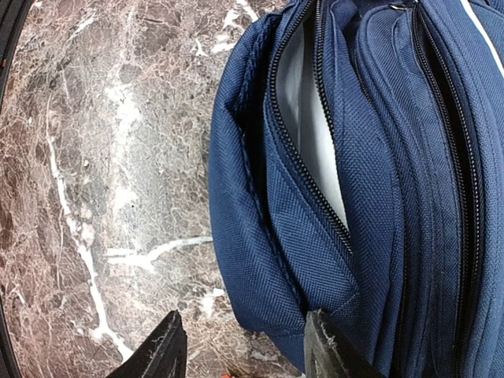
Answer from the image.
Would you say the end effector should go up or down, in its camera view, to point directly at the navy fabric student bag at (357, 135)?
up
Does the navy fabric student bag at (357, 135) lie left or right of the jaws?
right
How far does the camera sit from the navy fabric student bag at (357, 135)?
roughly 9.4 centimetres
